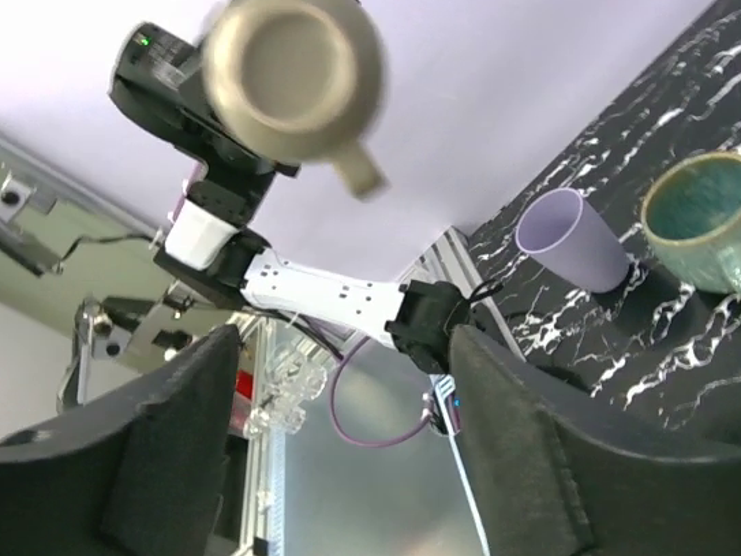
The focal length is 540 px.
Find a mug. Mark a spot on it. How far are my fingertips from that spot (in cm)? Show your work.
Where the fingertips would meet: at (344, 333), depth ≈ 14.9 cm
Mug: at (710, 216), depth ≈ 48.3 cm
Forward = object depth - fingertip depth = 48.3 - 14.9 = 33.4 cm
Right of the fingertips ≈ 33.0 cm
Down from the fingertips ≈ -6.3 cm
Straight-line distance = √(forward² + right² + down²) = √(33.4² + 33.0² + (-6.3)²) = 47.4 cm
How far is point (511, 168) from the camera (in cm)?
84.8
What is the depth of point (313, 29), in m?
0.17
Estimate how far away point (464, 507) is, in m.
0.56
